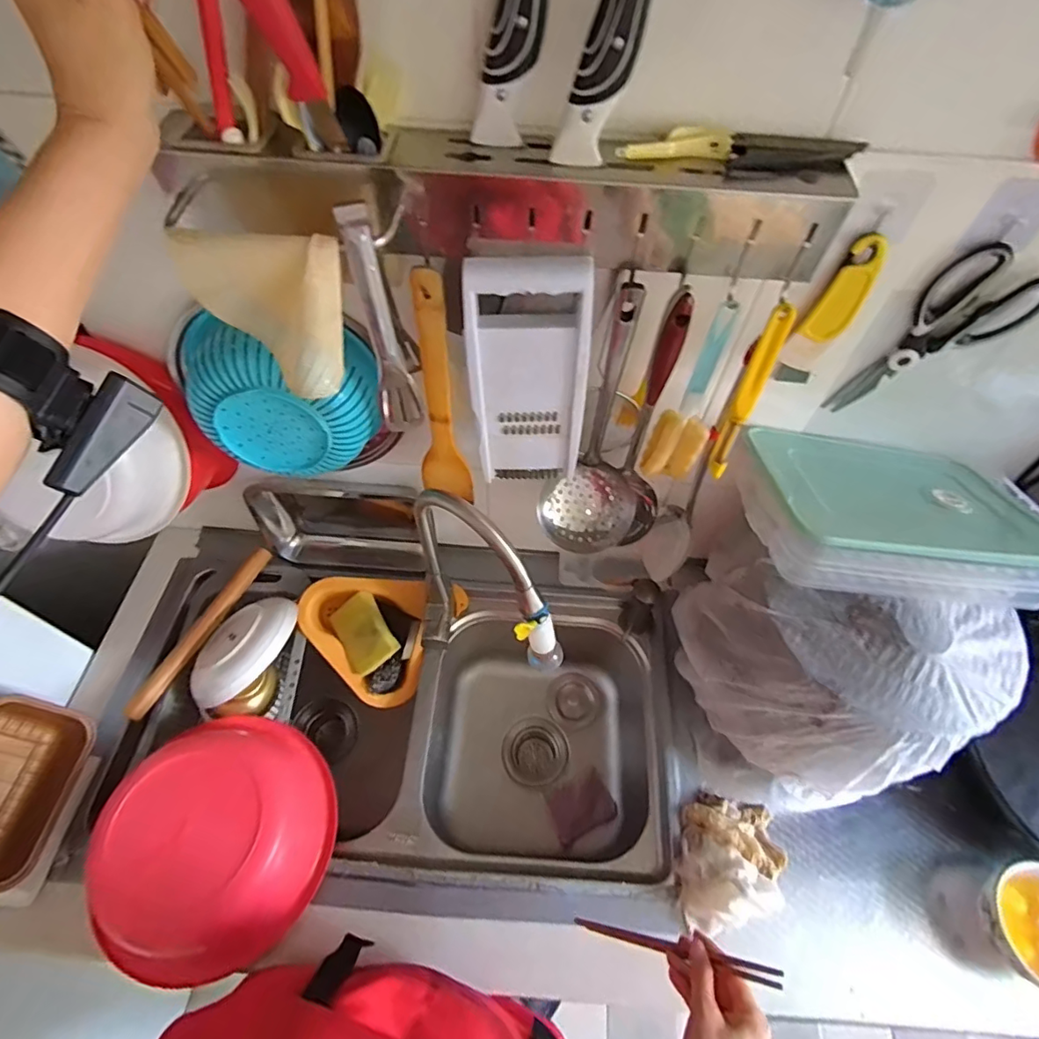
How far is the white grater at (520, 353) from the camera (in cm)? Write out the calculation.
Edge pixels: (531, 252), (530, 479)
Real size: about 22.0 cm
Apparent size = sqrt((531 - 530)^2 + (479 - 252)^2) = 227 px
Focal length: about 540 px
Depth = focal length * real size / apparent size = 540 * 22.0 / 227 = 52.3 cm
